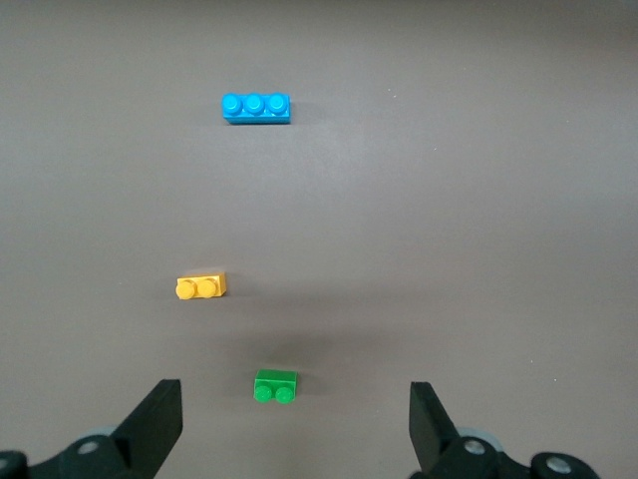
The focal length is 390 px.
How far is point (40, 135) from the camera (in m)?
0.577
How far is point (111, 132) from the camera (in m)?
0.579
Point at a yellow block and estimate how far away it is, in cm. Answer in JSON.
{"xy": [209, 284], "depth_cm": 55.8}
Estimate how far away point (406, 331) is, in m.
0.626
